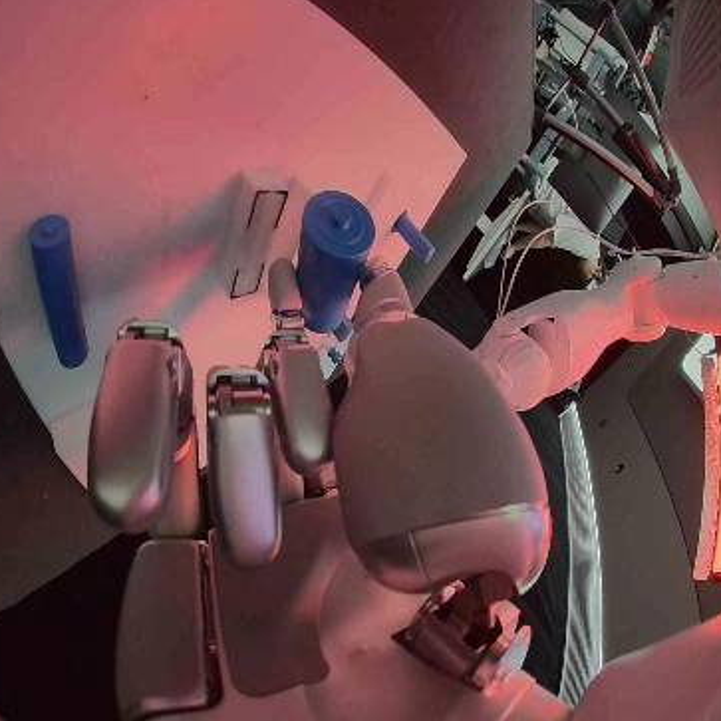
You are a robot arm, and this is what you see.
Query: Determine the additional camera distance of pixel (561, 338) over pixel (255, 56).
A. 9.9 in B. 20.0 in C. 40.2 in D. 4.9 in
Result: A.
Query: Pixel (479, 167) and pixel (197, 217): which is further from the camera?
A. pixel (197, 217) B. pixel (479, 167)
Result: B.
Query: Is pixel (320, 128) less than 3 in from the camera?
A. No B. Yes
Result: A.
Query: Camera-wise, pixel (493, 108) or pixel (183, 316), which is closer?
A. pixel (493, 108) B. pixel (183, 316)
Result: B.
